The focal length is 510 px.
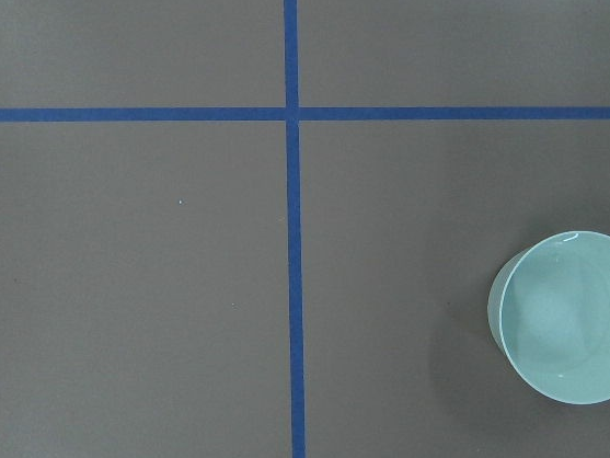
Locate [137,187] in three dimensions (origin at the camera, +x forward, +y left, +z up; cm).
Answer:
(38.8, 12.9, 3.2)

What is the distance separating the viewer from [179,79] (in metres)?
0.392

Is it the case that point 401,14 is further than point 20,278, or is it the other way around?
point 401,14

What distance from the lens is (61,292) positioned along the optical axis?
0.382 metres

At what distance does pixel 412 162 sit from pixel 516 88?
105 millimetres

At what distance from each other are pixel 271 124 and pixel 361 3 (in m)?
0.121

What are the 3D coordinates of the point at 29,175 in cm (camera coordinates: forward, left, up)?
(38.2, 21.0, 4.0)

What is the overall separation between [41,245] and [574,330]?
421mm

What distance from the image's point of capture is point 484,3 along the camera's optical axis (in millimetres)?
412

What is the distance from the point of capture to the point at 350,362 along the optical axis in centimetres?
39.8

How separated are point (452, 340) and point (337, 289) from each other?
100 millimetres

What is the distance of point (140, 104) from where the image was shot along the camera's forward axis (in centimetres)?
38.9

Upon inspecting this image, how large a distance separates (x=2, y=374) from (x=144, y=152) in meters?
0.198

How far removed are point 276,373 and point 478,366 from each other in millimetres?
159

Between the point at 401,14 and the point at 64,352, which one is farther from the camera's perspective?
the point at 401,14

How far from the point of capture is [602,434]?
1.352 ft

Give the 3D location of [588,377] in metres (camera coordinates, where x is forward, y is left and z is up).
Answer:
(0.390, -0.215, -0.113)

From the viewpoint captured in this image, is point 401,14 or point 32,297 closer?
point 32,297

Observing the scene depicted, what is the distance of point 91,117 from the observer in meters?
0.386

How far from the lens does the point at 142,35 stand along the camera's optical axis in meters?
0.390

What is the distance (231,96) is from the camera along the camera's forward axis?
39.5cm
